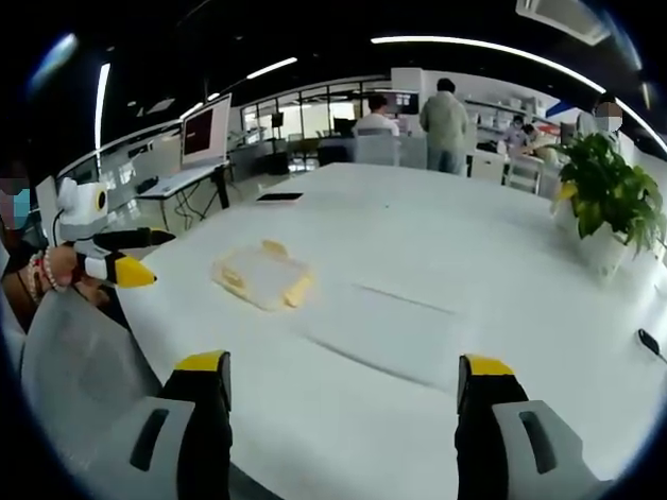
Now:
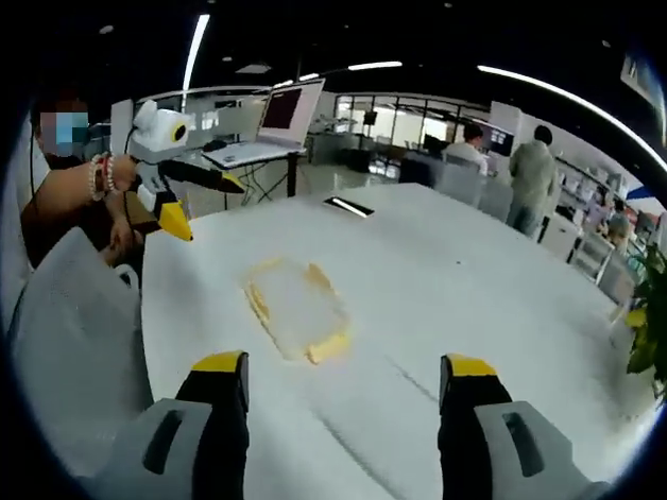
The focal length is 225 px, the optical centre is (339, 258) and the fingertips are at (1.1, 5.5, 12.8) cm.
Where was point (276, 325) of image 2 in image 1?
[252, 293]
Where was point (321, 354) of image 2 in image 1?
[296, 297]
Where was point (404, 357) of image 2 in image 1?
[366, 278]
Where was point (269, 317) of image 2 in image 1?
[245, 287]
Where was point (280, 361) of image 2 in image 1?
[265, 315]
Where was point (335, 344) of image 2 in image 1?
[305, 287]
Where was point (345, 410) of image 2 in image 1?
[332, 328]
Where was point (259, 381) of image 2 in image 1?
[250, 337]
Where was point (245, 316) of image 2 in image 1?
[224, 297]
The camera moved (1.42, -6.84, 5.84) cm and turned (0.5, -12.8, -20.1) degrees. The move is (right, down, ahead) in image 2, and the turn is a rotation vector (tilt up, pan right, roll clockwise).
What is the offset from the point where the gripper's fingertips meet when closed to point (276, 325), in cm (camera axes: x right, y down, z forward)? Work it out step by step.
Match in image 1: (252, 293)
Lens distortion: too large to triangulate
Depth ≈ 27.7 cm
Right of the camera ≈ -8.2 cm
Down from the camera ≈ 8.8 cm
From the fingertips = (right, down, depth) - fingertips = (-8.2, 8.8, 27.7) - (1.1, 5.5, 12.8) = (-9.3, 3.3, 14.9) cm
Between the fingers? no
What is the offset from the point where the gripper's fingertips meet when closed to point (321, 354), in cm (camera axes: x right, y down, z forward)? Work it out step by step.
Match in image 1: (296, 297)
Lens distortion: too large to triangulate
Depth ≈ 24.9 cm
Right of the camera ≈ -2.2 cm
Down from the camera ≈ 11.3 cm
From the fingertips = (right, down, depth) - fingertips = (-2.2, 11.3, 24.9) - (1.1, 5.5, 12.8) = (-3.3, 5.8, 12.1) cm
Between the fingers? no
